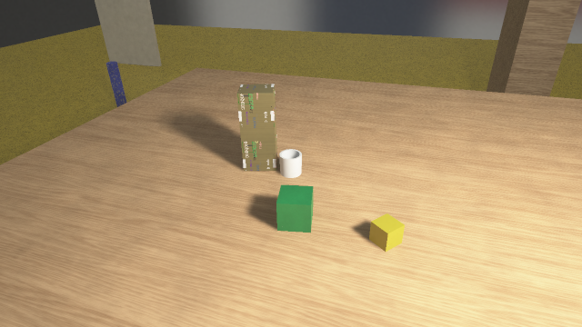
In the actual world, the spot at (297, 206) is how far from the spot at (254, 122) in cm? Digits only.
18
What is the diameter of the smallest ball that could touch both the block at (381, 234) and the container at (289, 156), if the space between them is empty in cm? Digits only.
18
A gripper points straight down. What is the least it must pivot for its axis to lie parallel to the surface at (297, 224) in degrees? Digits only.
0
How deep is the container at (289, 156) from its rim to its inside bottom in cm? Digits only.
3
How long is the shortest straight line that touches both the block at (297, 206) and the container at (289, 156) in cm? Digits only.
9
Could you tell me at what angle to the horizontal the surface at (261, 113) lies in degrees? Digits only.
90
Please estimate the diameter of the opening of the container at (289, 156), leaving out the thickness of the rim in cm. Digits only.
3
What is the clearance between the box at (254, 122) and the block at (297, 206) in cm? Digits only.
12
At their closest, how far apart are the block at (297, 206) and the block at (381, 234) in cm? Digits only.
8
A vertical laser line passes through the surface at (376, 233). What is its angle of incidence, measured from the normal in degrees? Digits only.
90
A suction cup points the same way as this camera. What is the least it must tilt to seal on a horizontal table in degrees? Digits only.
61
